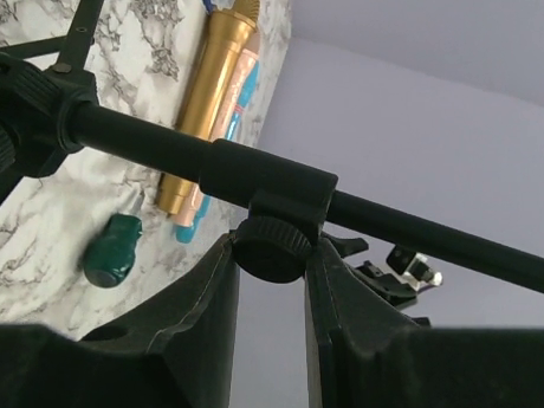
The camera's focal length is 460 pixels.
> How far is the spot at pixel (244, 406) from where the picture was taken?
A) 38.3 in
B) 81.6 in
A)
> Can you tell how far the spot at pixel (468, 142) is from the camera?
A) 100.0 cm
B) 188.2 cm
A)
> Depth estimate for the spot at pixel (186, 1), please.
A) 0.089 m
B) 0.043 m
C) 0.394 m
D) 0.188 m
C)
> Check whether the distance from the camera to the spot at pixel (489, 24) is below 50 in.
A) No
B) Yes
B)
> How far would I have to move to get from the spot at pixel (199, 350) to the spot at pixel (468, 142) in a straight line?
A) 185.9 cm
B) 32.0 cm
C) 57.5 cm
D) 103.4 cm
D)
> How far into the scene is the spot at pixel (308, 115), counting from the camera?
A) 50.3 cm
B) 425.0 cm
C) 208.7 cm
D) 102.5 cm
D)
